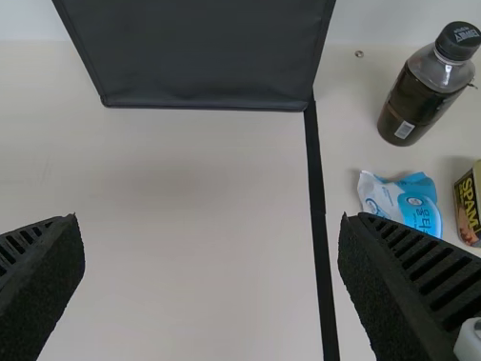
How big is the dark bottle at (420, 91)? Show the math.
Real size ≈ 16.7 cm
Endpoints: (382, 136), (476, 28)
Size in the image = √((476 - 382)² + (136 - 28)²) = 143 px
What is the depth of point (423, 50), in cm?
41.2
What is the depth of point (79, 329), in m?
0.409
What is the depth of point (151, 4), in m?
0.392
